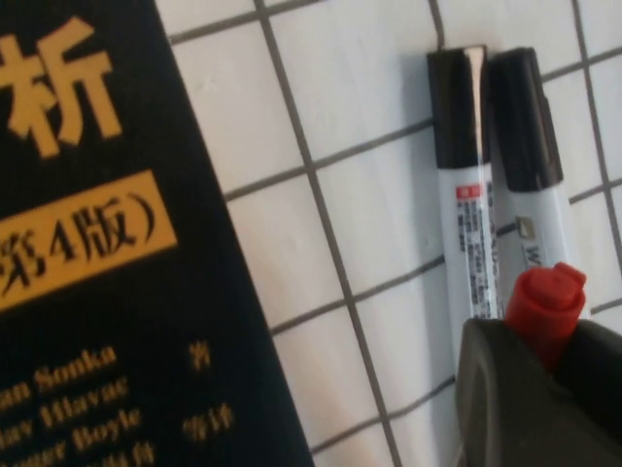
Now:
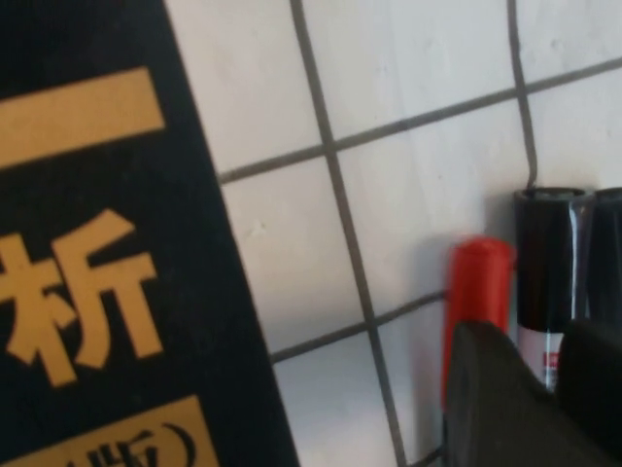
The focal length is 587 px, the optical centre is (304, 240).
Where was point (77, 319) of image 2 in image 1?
[57, 103]
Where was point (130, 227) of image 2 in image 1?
[91, 30]
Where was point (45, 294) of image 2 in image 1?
[34, 82]
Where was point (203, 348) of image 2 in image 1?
[153, 133]
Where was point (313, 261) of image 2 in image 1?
[256, 112]
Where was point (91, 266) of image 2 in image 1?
[65, 61]
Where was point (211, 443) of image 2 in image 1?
[166, 209]
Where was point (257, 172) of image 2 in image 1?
[202, 34]
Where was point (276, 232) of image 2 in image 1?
[222, 86]
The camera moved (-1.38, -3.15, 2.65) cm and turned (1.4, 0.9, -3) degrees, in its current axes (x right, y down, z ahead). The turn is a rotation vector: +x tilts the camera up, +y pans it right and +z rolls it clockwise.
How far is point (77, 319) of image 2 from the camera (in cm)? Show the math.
Same point in image 1: (57, 103)
Lens distortion: small
Corrected for the turn = (57, 103) rotated by (-1.4, -0.9, 3) degrees = (55, 104)
Shift in y = 104 − 319 = -215 px
Pixels from centre = 104 − 240 = -136 px
Depth = (focal length × move down − pixels from centre × move ahead) ÷ shift = (587 × (-3.15) − (-136) × 2.65) ÷ (-215) = (-1849.05 − (-360.4)) ÷ (-215) = -1488.65 ÷ (-215) = 6.9 cm
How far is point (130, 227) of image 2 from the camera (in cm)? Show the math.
Same point in image 1: (91, 30)
Lens distortion: small
Corrected for the turn = (91, 30) rotated by (-1.4, -0.9, 3) degrees = (93, 34)
Shift in y = 34 − 227 = -193 px
Pixels from centre = 34 − 240 = -206 px
Depth = (focal length × move down − pixels from centre × move ahead) ÷ shift = (587 × (-3.15) − (-206) × 2.65) ÷ (-193) = (-1849.05 − (-545.9)) ÷ (-193) = -1303.15 ÷ (-193) = 6.8 cm
